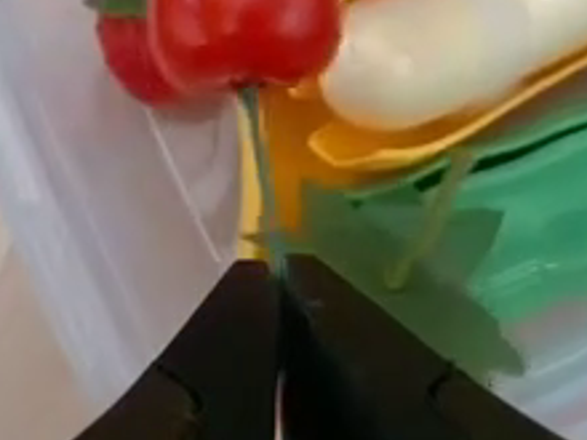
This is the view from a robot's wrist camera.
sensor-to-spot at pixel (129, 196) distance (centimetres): 17.4
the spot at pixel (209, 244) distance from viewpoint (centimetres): 17.3
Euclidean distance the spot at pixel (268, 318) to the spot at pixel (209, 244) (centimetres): 8.7
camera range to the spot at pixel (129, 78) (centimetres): 15.9
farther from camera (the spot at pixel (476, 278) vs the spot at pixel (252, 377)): spot at pixel (476, 278)
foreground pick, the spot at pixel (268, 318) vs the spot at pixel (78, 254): spot at pixel (268, 318)
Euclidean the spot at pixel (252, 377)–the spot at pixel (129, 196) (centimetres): 10.6
